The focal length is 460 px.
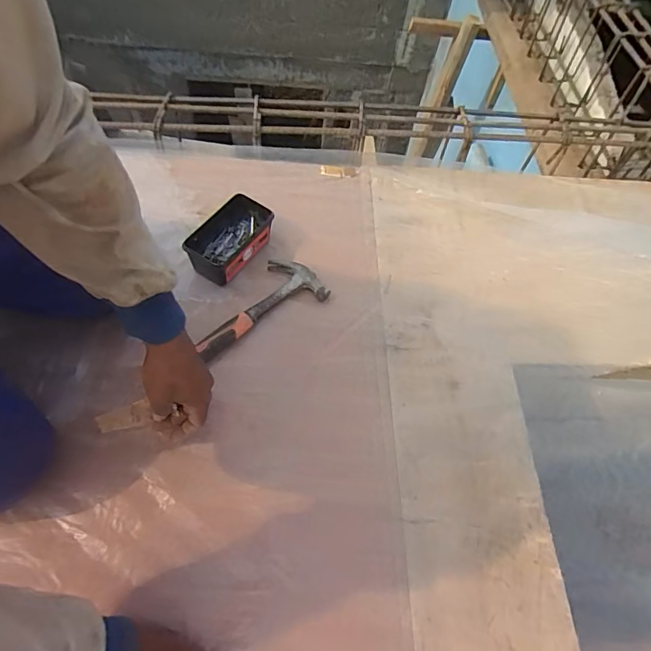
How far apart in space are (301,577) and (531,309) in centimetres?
52.4

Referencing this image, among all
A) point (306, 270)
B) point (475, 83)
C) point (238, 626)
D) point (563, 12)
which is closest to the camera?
point (238, 626)

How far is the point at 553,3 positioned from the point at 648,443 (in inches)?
65.13

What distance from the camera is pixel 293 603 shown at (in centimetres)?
53.1

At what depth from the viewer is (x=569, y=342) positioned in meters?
0.703

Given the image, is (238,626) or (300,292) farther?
(300,292)

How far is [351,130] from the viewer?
2.885 ft

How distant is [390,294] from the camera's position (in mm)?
754

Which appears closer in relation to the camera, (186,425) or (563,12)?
(186,425)

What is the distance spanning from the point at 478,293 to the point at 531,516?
0.349 m

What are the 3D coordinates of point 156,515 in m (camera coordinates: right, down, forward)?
(-0.209, 0.235, 0.565)

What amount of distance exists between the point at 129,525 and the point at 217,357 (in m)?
0.239

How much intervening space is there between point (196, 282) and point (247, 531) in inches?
15.06

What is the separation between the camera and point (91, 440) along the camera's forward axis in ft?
1.988

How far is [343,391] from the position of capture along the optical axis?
0.670 m

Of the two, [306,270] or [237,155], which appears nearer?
[306,270]

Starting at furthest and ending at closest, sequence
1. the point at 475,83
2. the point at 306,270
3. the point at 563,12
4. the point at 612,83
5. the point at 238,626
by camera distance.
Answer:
the point at 475,83 > the point at 563,12 > the point at 612,83 > the point at 306,270 > the point at 238,626

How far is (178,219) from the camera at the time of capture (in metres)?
0.781

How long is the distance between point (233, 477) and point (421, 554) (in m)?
0.256

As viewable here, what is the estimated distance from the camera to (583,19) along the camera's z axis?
1.485 metres

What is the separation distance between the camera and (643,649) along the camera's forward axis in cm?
50.7

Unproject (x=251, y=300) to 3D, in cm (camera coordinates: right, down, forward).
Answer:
(-11.5, -4.0, 71.3)

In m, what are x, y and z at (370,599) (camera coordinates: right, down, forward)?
(0.053, 0.323, 0.540)
